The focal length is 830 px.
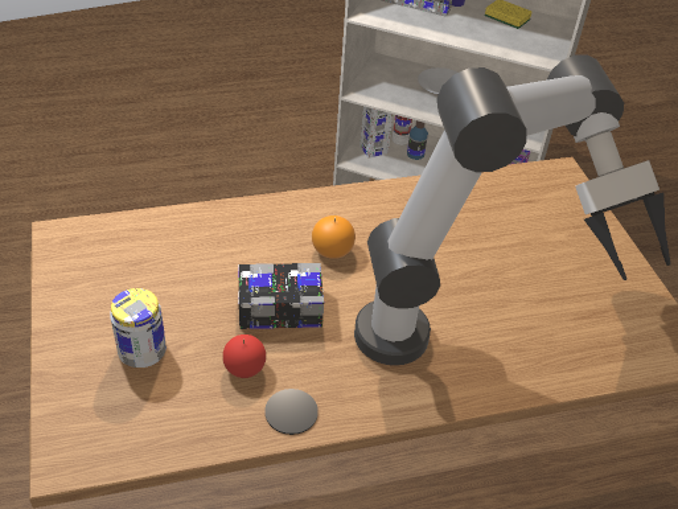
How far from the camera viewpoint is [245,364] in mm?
1358

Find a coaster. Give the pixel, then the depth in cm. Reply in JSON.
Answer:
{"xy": [291, 411], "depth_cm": 135.5}

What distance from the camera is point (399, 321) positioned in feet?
4.589

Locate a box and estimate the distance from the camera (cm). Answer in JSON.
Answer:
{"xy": [280, 295], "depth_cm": 145.1}

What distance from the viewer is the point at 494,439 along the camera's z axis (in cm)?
235.4

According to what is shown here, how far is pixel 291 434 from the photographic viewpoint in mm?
1328

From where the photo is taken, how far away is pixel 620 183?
4.692 feet

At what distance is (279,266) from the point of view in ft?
4.927

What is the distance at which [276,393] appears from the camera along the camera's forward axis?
1379 millimetres

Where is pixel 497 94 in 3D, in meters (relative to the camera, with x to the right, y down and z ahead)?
(0.213, -0.215, 1.130)

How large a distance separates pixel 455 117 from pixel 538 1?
1.495 metres

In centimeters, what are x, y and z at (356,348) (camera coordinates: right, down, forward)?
(3.0, 16.4, 146.3)

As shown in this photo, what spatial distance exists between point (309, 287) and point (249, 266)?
12.0 cm

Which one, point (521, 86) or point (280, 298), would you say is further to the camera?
point (280, 298)

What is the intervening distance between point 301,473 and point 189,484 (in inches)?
11.80

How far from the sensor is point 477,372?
144.1cm

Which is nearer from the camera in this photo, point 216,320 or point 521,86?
point 521,86

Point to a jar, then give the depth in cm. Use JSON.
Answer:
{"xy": [138, 328], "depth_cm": 133.3}

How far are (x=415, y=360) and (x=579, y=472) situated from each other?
108.0 centimetres
